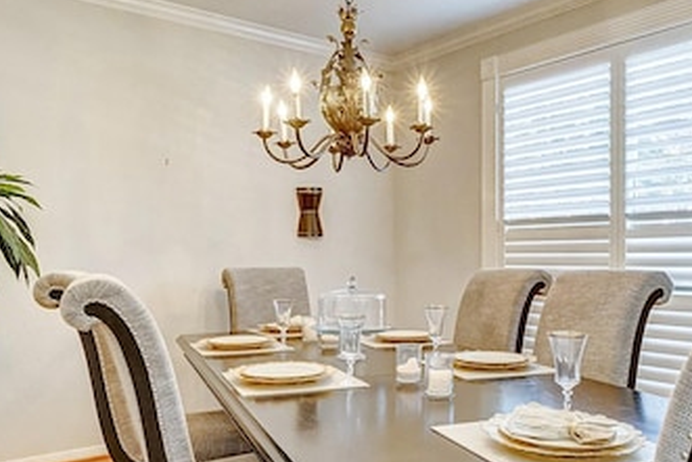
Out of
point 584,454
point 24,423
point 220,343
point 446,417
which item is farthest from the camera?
point 24,423

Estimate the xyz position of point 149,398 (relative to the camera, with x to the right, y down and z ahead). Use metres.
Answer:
(-0.46, 0.40, 1.59)

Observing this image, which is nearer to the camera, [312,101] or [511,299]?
[511,299]

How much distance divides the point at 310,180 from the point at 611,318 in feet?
8.98

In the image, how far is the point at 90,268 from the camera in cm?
375

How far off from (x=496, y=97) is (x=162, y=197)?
6.89 feet

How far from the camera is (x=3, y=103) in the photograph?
140 inches

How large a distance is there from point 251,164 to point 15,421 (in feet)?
6.39

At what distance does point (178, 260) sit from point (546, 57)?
2.44 m

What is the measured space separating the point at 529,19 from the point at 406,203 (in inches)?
60.3

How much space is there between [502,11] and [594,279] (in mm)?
2227

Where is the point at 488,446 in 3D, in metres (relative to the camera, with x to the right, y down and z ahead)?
(0.27, 0.41, 1.22)

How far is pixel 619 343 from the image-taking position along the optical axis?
2060 mm

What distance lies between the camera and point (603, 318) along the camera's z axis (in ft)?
7.04

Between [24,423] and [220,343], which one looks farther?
[24,423]

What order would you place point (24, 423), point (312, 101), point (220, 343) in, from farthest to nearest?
point (312, 101), point (24, 423), point (220, 343)

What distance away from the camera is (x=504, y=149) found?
405cm

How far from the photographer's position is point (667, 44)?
124 inches

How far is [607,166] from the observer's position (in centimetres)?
343

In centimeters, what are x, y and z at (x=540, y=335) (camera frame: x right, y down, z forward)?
(73, 39, 239)

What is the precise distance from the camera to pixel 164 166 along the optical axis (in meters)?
3.99

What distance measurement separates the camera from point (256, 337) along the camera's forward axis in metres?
2.68

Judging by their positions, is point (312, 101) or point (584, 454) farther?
point (312, 101)
